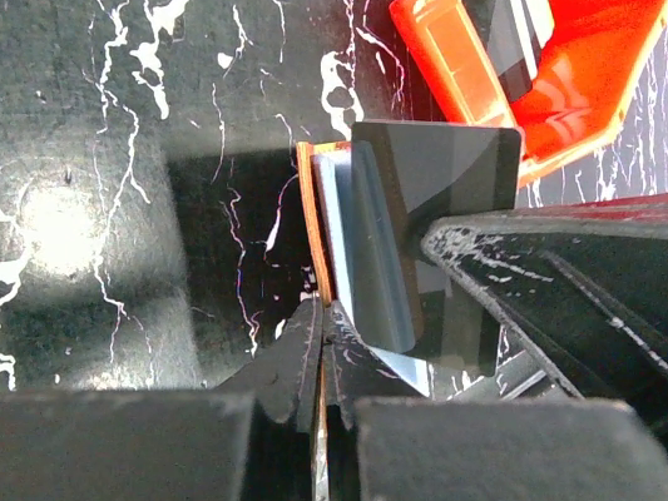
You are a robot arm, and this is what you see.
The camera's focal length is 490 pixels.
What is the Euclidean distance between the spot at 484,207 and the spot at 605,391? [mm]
Approximately 63 mm.
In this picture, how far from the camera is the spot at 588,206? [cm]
Close to 13.9 cm.
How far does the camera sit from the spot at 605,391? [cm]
Roughly 13.9 cm from the viewpoint.
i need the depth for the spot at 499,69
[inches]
11.4 in.
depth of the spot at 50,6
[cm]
Roughly 15.2 cm.
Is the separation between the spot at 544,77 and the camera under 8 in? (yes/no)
No.
